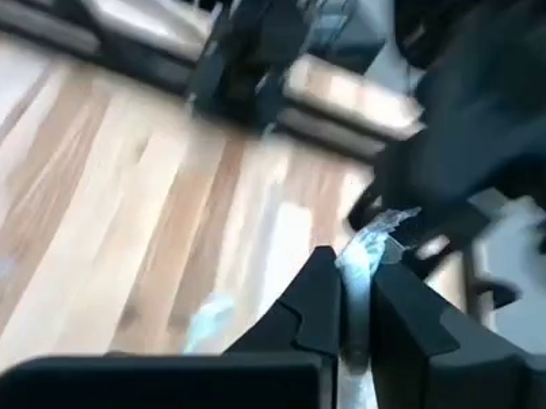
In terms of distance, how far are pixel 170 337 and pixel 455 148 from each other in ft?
1.245

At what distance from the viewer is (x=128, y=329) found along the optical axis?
16.98 inches

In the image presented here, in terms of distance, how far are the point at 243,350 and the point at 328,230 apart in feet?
1.646

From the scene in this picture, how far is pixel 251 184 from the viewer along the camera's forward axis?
21.91 inches

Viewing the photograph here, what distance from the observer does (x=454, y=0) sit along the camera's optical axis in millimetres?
237

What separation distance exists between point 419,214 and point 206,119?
1.563 ft

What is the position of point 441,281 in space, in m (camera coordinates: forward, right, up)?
(0.573, 0.225, -0.102)

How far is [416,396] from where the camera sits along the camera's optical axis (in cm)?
6.2

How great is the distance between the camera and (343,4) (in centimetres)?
195.3

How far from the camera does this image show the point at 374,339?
8.6 centimetres

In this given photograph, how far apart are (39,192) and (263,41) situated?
0.286m

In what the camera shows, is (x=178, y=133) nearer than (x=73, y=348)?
No

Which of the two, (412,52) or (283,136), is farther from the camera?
(283,136)

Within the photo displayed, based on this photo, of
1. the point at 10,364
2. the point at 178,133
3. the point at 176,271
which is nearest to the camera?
the point at 10,364

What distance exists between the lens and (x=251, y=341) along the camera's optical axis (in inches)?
2.53

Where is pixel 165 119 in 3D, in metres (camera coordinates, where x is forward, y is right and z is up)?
(0.563, -0.133, 0.107)

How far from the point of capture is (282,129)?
2.000ft
